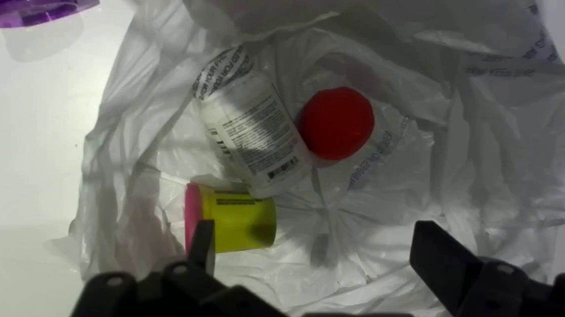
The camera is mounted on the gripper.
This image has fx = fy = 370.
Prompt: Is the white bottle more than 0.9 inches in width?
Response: yes

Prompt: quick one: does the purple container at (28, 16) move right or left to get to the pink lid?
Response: right

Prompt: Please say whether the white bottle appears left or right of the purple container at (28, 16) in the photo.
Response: right

